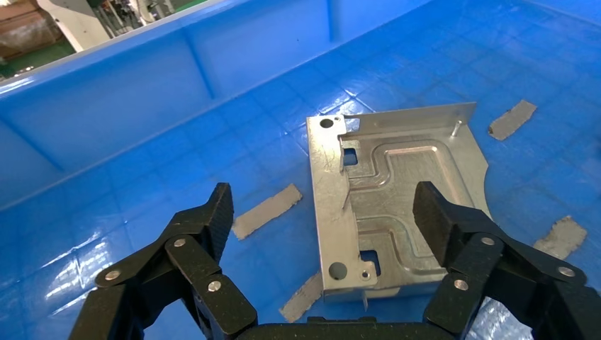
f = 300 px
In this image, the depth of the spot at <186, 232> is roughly 11.6 cm.
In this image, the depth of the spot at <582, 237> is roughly 22.1 cm.
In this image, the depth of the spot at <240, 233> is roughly 24.8 cm.
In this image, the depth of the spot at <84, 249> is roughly 25.7 cm.
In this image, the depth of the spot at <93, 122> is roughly 27.9 cm.
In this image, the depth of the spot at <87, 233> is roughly 26.5 cm.
